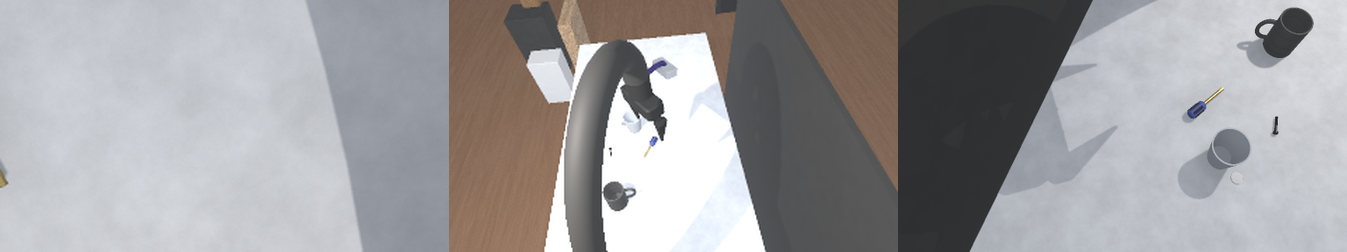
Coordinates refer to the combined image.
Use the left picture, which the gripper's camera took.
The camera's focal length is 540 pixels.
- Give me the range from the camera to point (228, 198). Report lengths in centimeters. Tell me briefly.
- Looking through the camera, point (228, 198) is about 48.1 cm away.
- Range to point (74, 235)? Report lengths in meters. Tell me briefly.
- Point (74, 235) appears at a camera distance of 0.451 m.
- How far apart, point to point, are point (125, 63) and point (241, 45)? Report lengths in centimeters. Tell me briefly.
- The estimated distance from point (241, 45) to point (125, 63) is 10.0 cm.
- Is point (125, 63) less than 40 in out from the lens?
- Yes
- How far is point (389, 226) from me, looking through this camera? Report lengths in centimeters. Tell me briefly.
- Point (389, 226) is at a depth of 51.7 cm.
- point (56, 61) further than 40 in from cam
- No
